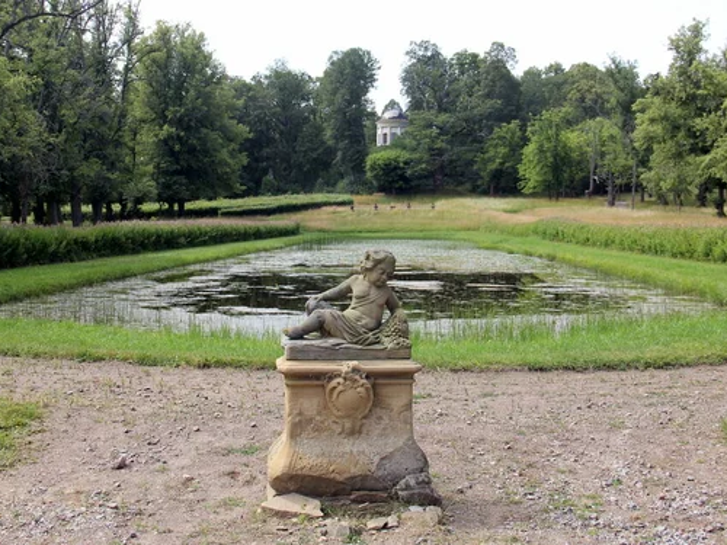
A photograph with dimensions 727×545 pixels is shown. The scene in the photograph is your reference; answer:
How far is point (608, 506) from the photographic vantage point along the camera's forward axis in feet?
18.1

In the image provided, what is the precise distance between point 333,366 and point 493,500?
5.19ft

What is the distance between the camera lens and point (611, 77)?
79.3 meters

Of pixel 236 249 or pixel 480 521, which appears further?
pixel 236 249

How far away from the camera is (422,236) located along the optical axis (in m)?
53.8

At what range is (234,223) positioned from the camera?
1839 inches

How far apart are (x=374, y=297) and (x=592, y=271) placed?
24.4 metres

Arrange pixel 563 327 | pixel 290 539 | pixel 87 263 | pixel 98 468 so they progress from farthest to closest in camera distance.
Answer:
pixel 87 263
pixel 563 327
pixel 98 468
pixel 290 539

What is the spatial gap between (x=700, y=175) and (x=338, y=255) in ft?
87.4

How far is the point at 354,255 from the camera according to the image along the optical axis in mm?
36404

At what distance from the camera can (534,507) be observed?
548 cm

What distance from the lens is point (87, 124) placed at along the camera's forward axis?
3943 centimetres

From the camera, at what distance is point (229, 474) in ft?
20.0

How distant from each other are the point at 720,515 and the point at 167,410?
208 inches

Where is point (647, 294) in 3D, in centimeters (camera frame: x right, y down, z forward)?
(785, 60, 2098)

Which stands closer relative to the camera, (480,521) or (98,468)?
(480,521)

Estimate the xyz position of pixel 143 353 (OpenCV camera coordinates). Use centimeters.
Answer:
(-316, 117, 1082)

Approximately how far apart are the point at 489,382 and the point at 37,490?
5664mm

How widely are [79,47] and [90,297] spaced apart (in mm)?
26122

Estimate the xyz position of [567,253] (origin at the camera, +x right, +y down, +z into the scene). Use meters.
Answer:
(9.16, -0.85, 34.03)

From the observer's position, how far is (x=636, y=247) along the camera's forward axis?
33869 millimetres

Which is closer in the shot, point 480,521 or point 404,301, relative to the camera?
point 480,521

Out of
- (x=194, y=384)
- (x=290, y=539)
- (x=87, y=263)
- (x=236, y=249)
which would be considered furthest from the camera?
(x=236, y=249)
